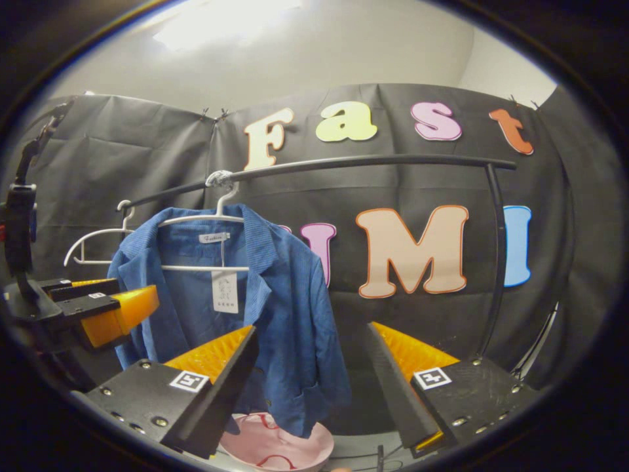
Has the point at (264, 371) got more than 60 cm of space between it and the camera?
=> no
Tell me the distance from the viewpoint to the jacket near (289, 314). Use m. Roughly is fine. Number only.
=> 0.35
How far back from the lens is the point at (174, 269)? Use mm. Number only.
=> 281
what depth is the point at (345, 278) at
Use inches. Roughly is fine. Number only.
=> 25
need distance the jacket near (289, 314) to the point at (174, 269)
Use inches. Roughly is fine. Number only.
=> 9
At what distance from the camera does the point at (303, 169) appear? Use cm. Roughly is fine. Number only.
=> 32
